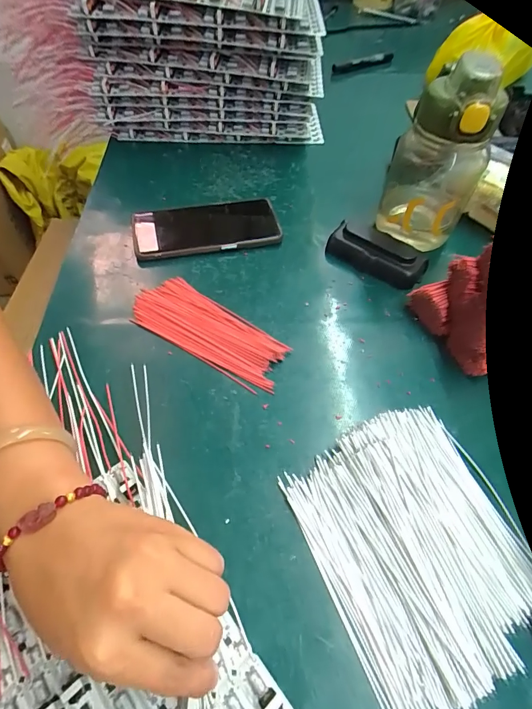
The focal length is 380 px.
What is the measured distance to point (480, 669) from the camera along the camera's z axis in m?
0.212

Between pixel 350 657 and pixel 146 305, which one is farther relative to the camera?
pixel 146 305

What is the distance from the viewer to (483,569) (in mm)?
241

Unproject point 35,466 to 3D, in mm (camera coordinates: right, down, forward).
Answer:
(-136, 66, 222)

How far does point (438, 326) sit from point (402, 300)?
49 mm

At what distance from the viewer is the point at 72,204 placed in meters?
1.268

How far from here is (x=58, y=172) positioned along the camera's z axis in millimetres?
1204

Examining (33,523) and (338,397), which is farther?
(338,397)

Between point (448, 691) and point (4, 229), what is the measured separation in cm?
138.6

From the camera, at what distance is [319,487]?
278 mm

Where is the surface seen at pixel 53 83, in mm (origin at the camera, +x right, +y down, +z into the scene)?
(-288, -368, 512)

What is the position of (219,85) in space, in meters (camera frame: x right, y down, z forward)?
(-0.059, -0.341, 0.478)

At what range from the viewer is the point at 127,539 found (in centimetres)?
19.0

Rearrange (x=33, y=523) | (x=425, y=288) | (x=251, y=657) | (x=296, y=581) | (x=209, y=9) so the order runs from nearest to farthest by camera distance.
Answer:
1. (x=33, y=523)
2. (x=251, y=657)
3. (x=296, y=581)
4. (x=425, y=288)
5. (x=209, y=9)

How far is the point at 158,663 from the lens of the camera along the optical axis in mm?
175

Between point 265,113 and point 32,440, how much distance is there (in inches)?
19.34

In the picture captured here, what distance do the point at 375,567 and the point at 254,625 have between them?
0.084 metres

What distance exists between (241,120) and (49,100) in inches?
10.59

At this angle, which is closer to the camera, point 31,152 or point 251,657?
point 251,657

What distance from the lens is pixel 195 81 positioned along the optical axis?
0.479 m

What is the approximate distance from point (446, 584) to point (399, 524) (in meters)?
0.041

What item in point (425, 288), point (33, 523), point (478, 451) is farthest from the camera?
point (425, 288)

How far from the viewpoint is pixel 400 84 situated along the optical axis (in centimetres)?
67.6
